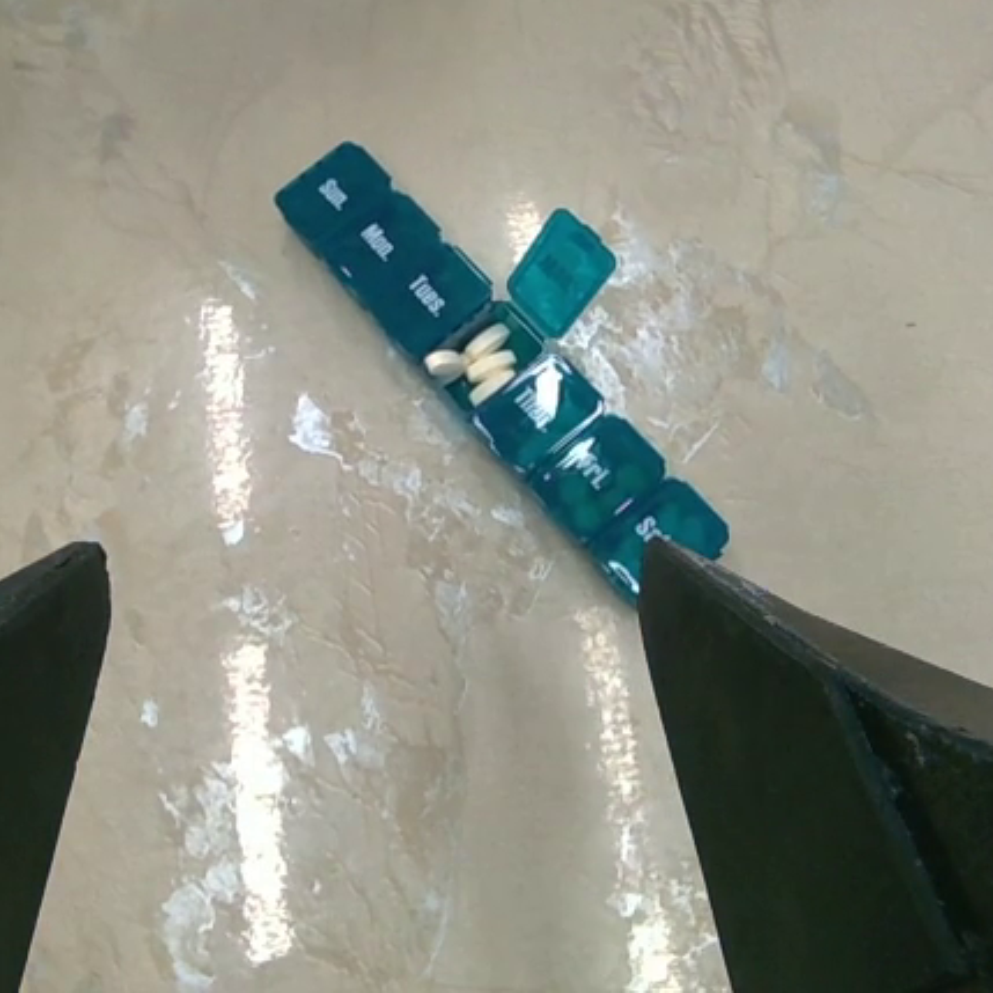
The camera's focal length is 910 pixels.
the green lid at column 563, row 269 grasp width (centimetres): 2.7
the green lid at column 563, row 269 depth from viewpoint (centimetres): 30.0
